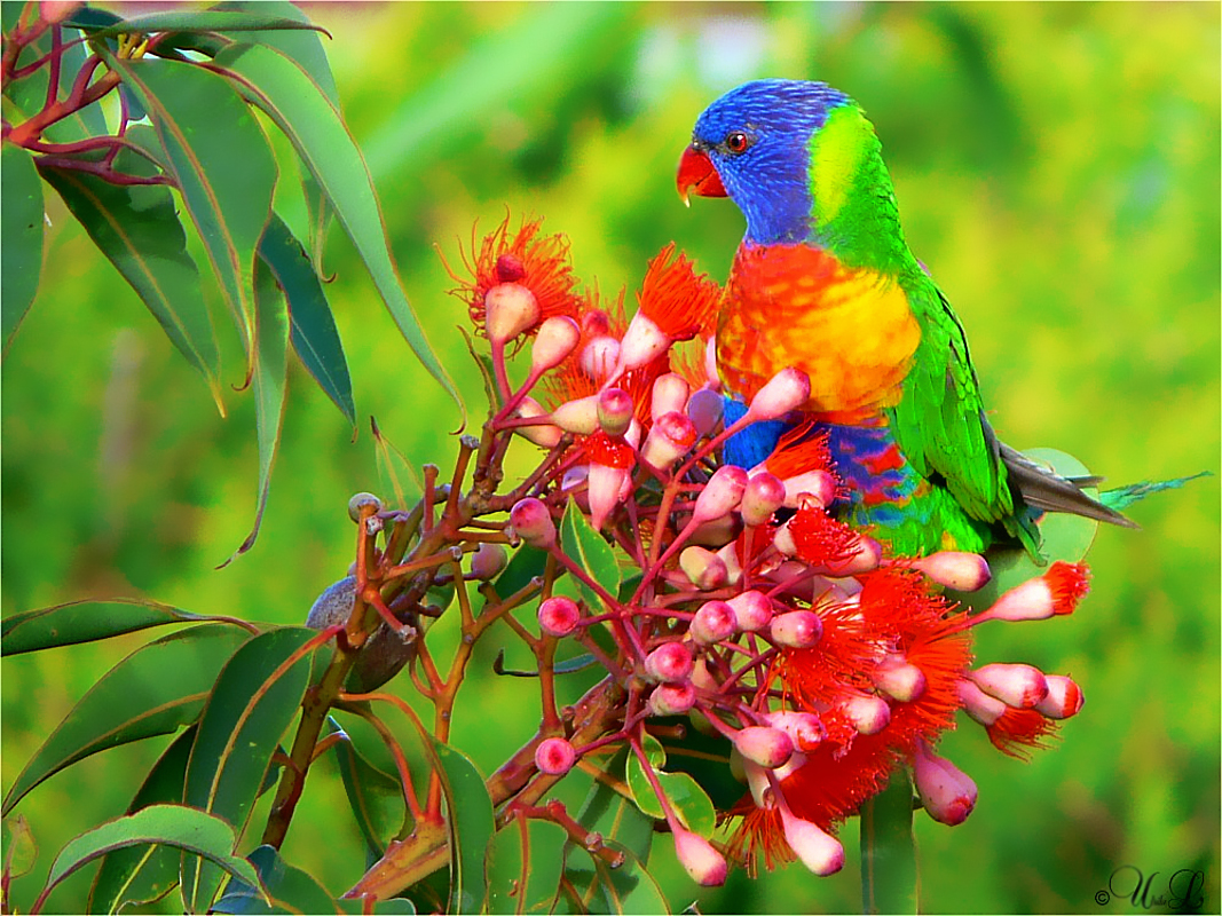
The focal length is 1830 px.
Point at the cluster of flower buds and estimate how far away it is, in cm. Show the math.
Location: (743, 569)
Edge pixels: (479, 257), (953, 823)
Size in the image = √((953 − 479)² + (823 − 257)²) = 738 px
True size ≈ 20.4 cm
Distance from the camera = focal length × true size ÷ size in the image = 1830 × 20.4 ÷ 738 = 50.6 cm
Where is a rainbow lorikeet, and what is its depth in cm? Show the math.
Location: (858, 329)
Edge pixels: (726, 94), (979, 549)
Size in the image = √((979 − 726)² + (549 − 94)²) = 521 px
True size ≈ 19.2 cm
Distance from the camera = focal length × true size ÷ size in the image = 1830 × 19.2 ÷ 521 = 67.4 cm
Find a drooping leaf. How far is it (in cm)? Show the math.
Location: (330, 174)
Edge pixels: (257, 47), (459, 405)
Size in the image = √((459 − 257)² + (405 − 47)²) = 411 px
True size ≈ 10.9 cm
Distance from the camera = focal length × true size ÷ size in the image = 1830 × 10.9 ÷ 411 = 48.5 cm
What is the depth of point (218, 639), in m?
0.534
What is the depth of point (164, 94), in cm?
47.2
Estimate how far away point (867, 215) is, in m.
0.678
